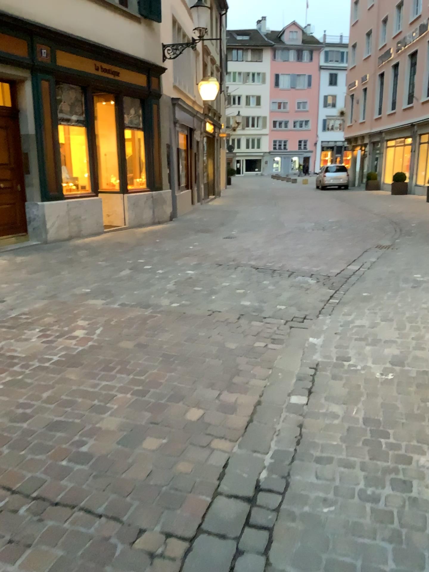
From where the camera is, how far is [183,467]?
6.78 ft

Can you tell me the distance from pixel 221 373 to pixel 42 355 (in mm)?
1254

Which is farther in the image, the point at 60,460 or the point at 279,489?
the point at 60,460

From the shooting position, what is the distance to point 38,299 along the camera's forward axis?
15.3 ft

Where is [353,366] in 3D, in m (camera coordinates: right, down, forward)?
(0.92, 0.57, 3.15)

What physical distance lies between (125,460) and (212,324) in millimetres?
1945

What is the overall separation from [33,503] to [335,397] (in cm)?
165

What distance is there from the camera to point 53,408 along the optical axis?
8.33 ft

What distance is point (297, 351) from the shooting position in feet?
11.3

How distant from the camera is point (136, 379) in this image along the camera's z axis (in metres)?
2.90

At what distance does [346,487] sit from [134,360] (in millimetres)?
1690

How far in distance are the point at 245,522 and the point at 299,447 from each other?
1.85ft

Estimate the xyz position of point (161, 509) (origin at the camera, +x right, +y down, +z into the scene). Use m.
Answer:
(-0.20, 0.87, 1.81)

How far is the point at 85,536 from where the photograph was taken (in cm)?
166

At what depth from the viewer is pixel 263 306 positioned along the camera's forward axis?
4527mm

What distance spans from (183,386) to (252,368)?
1.71ft

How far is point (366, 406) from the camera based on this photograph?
2598 millimetres

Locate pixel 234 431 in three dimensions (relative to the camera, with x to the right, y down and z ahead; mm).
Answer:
(104, 751, 2361)

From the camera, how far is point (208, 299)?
467cm
